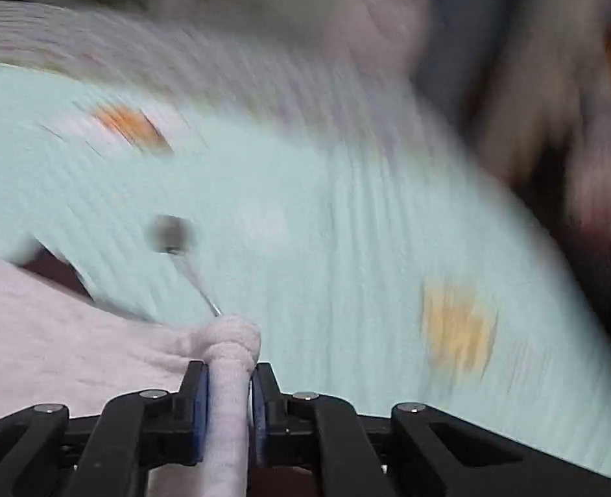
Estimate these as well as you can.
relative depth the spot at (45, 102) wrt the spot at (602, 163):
-81.4cm
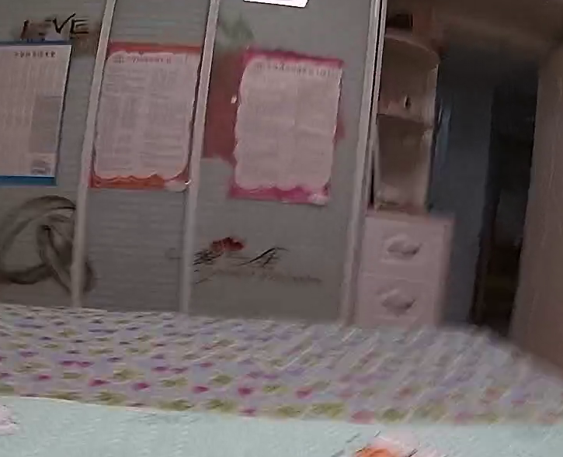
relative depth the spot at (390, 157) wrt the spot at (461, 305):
-171.3cm
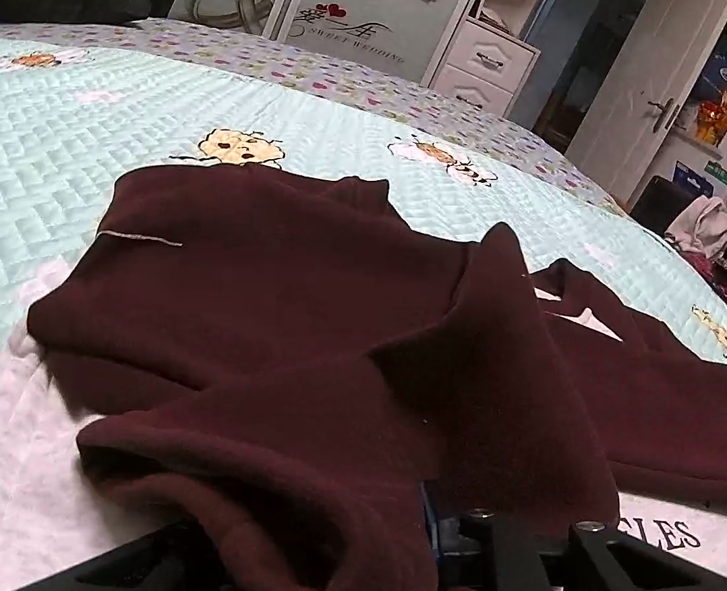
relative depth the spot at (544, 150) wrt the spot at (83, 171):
94.3cm
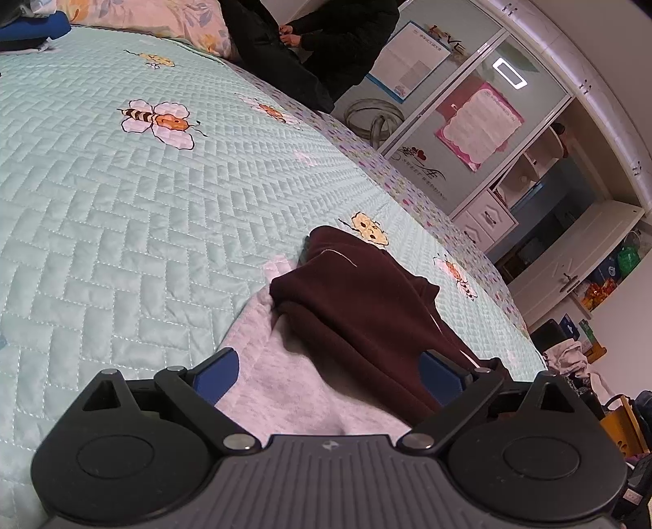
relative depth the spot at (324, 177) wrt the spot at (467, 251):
-63.5cm
